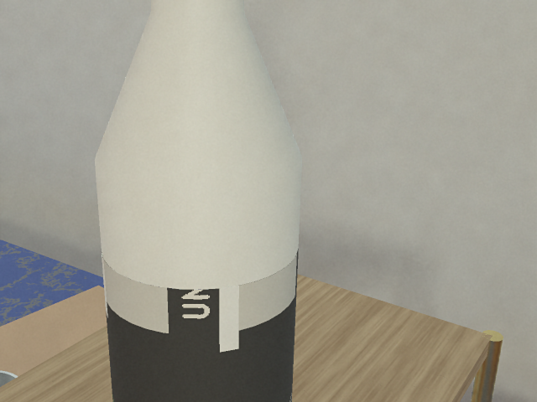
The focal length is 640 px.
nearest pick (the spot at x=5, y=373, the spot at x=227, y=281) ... The spot at x=227, y=281
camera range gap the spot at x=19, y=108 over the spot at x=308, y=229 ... 294 millimetres
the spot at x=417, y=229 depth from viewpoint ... 892 millimetres
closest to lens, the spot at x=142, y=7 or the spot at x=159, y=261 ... The spot at x=159, y=261
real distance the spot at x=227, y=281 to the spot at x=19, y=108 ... 1196 millimetres
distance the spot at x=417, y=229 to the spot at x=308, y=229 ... 177 millimetres
